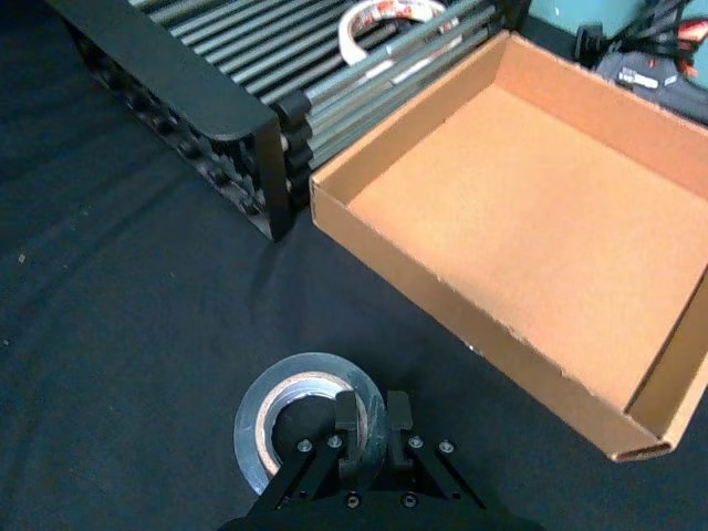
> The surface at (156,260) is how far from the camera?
Somewhere near 24.9 cm.
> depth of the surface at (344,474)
The depth is 15.0 cm.
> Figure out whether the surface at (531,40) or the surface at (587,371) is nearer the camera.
the surface at (587,371)
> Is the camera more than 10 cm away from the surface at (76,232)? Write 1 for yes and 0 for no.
1
